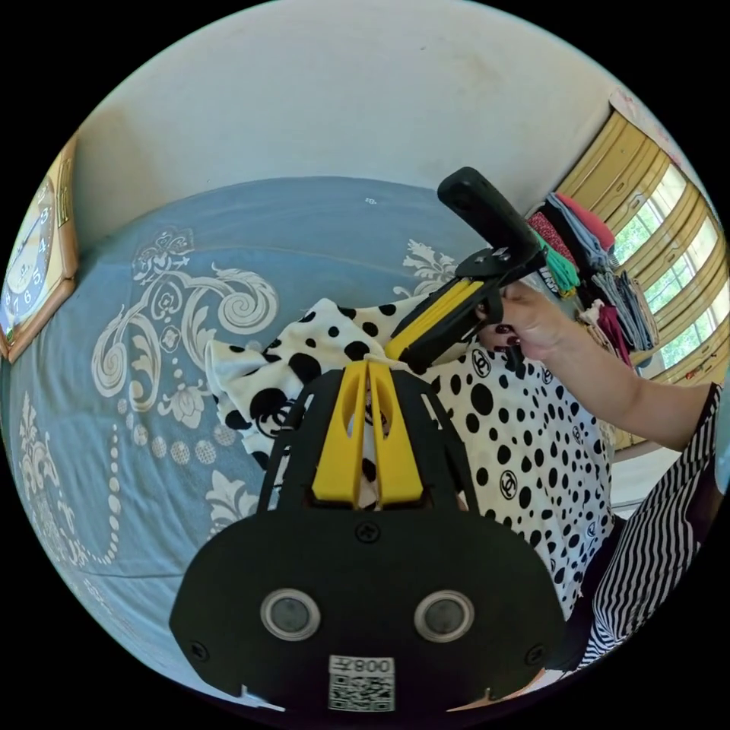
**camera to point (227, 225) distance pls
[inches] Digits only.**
11

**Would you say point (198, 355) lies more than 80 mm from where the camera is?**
yes

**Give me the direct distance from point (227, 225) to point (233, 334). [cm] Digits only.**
24

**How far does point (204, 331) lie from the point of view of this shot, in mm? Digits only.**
211

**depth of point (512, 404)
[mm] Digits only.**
306

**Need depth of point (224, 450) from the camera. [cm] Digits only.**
18

